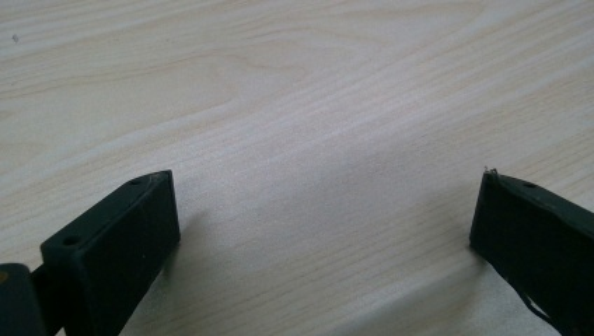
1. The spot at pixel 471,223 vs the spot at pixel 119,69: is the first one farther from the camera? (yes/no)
no
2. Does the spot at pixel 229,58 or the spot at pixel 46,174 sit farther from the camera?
the spot at pixel 229,58
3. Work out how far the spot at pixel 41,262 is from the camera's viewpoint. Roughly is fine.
10 cm
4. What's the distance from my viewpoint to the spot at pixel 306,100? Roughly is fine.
12 cm
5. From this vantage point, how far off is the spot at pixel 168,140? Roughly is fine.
12 cm
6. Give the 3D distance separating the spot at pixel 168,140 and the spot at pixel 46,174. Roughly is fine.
5 cm
